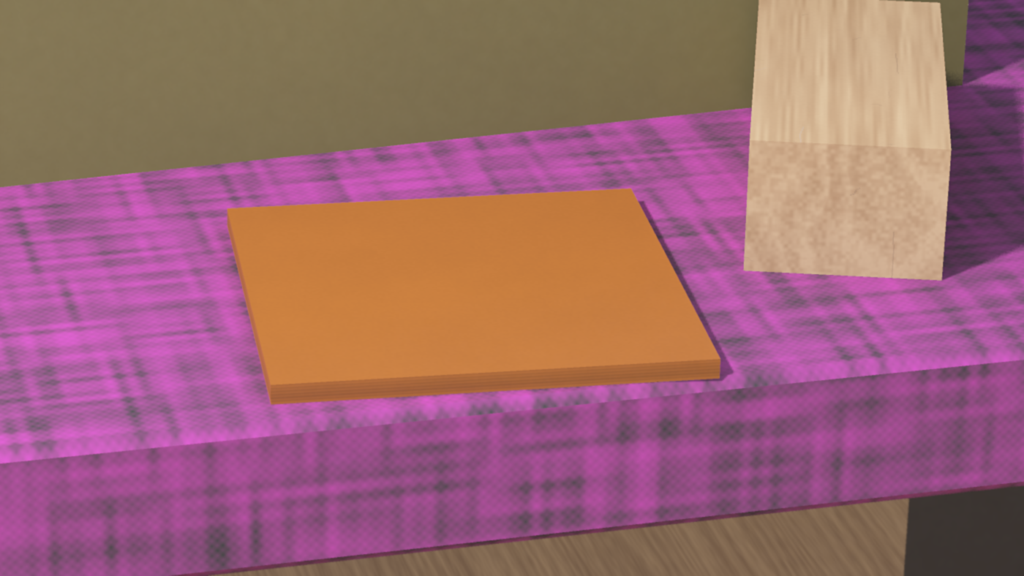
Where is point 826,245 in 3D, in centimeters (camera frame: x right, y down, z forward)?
(6.2, -0.8, 69.2)

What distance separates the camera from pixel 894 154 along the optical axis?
2.239ft

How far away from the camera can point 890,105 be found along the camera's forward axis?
0.702m

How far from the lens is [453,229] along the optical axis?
2.301ft

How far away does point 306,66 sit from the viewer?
2.425 feet

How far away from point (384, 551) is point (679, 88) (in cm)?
16.6

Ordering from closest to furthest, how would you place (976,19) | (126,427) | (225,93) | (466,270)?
(126,427) < (466,270) < (225,93) < (976,19)

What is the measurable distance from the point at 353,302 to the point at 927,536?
3.794 ft

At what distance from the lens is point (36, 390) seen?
640mm

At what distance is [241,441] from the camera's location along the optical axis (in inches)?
24.74

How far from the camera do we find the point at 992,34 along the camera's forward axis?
0.823 metres

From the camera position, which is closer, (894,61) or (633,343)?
(633,343)

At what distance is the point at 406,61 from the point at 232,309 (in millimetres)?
94

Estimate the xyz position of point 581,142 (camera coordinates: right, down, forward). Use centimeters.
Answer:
(1.5, -3.1, 75.6)

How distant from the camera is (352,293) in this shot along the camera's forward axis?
0.672 m

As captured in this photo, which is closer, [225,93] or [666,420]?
[666,420]

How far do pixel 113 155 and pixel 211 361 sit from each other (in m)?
0.094

